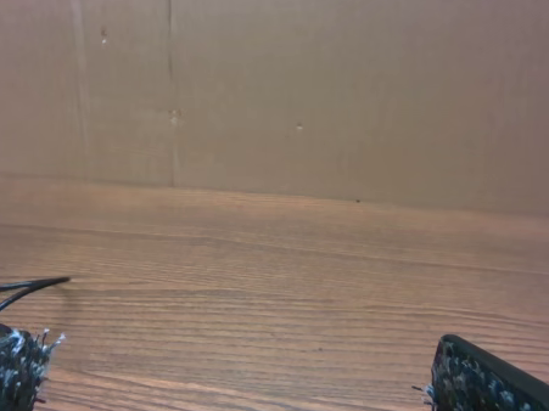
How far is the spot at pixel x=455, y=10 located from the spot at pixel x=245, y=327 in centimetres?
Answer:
approx 48.1 cm
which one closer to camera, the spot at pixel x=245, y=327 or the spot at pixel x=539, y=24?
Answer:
The spot at pixel x=245, y=327 is nearer the lens.
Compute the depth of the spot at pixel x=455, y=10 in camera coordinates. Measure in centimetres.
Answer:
The spot at pixel x=455, y=10 sits about 53.1 cm away.
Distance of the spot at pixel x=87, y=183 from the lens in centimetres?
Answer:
I'd say 62.4 cm.
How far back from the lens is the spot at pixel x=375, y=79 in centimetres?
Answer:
About 56.8 cm from the camera.
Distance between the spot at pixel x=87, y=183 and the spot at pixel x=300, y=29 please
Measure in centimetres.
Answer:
I'd say 40.6 cm.
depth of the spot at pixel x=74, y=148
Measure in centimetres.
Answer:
Its depth is about 61.8 cm.
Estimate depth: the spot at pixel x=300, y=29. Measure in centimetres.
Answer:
About 54.4 cm from the camera.
